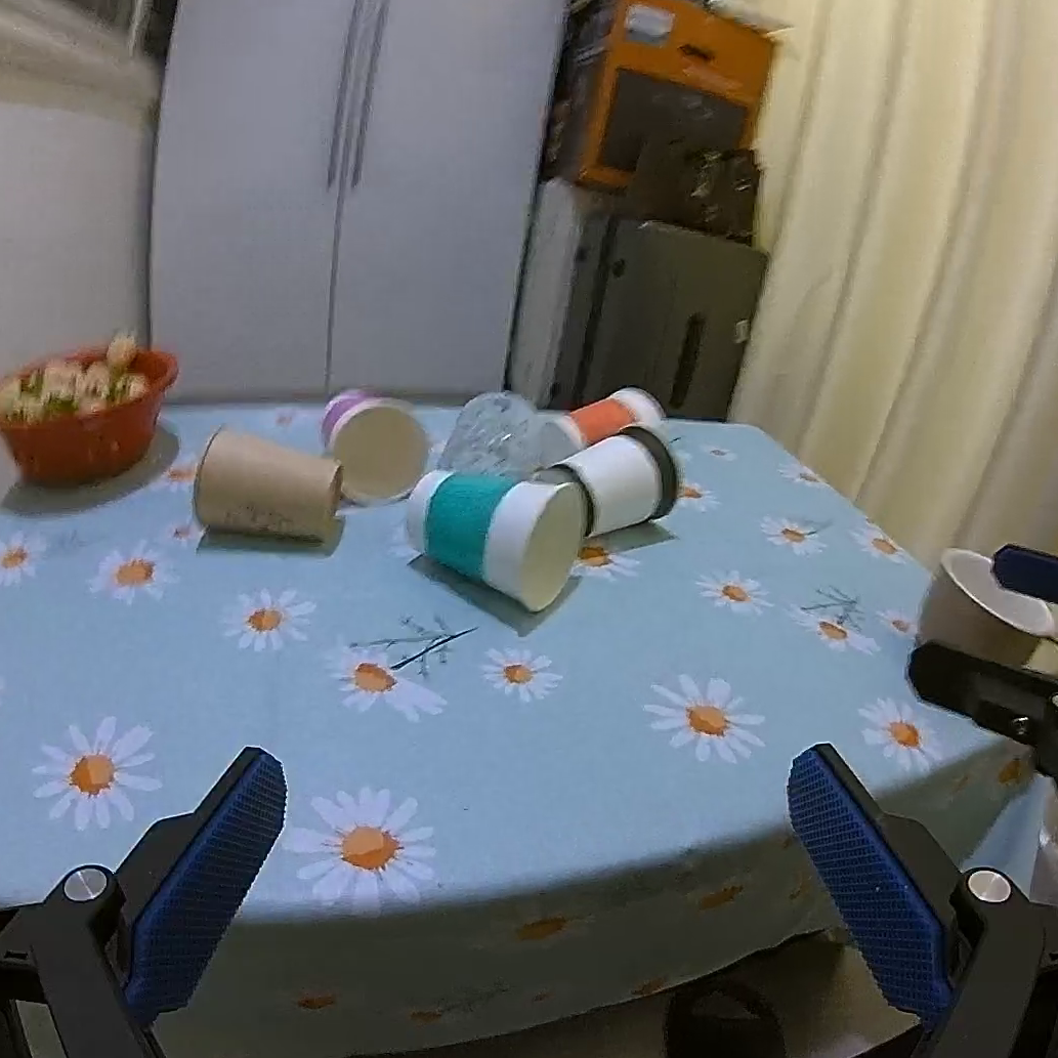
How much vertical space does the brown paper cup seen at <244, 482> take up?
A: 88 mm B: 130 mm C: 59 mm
C
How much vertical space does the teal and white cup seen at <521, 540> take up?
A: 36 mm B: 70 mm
B
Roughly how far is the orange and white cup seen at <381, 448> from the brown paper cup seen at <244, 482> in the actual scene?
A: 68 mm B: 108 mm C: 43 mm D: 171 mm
B
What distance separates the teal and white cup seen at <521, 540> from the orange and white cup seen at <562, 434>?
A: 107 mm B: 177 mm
B
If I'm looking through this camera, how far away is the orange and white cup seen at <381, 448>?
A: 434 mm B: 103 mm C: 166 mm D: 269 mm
A
